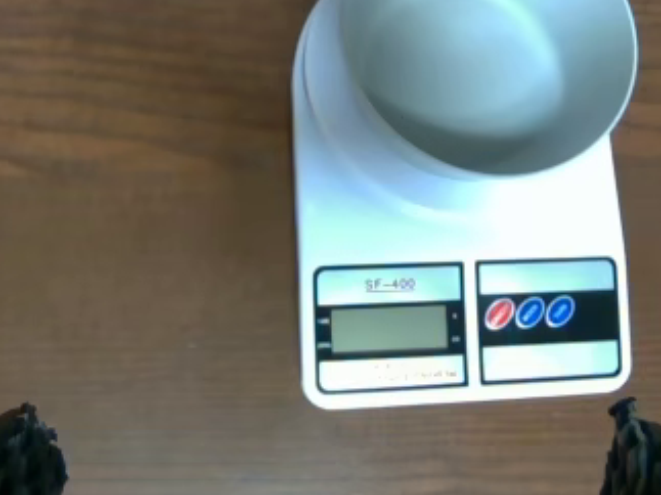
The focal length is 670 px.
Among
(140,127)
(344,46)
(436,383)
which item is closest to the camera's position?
(344,46)

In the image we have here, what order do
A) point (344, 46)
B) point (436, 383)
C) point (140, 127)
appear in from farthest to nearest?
point (140, 127)
point (436, 383)
point (344, 46)

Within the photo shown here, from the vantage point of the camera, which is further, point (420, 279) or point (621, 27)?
point (420, 279)

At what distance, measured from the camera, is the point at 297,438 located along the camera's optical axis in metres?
0.299

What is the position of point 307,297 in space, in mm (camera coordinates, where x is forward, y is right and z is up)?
(291, -10, -22)

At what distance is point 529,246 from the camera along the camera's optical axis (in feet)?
0.993

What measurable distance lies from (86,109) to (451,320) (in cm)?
19.7

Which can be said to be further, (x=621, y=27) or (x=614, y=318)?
(x=614, y=318)

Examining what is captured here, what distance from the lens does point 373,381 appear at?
291mm

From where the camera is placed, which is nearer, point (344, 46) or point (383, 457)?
point (344, 46)

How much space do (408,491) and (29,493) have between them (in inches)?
9.29

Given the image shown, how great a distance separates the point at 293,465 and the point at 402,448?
0.161ft

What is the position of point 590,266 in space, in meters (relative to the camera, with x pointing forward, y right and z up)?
(0.305, 0.120, -0.009)

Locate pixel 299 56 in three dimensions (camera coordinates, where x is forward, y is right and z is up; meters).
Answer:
(0.307, -0.014, 0.089)

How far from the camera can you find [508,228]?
0.992 ft

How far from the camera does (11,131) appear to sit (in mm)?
310

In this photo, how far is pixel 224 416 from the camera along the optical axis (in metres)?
0.297

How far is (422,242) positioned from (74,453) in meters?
0.176

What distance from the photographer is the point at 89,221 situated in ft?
1.005

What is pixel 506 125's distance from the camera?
11.55 inches

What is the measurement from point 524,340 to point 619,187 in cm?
10.1

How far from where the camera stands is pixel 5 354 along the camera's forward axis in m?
0.293

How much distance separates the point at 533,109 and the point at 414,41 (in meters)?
0.061
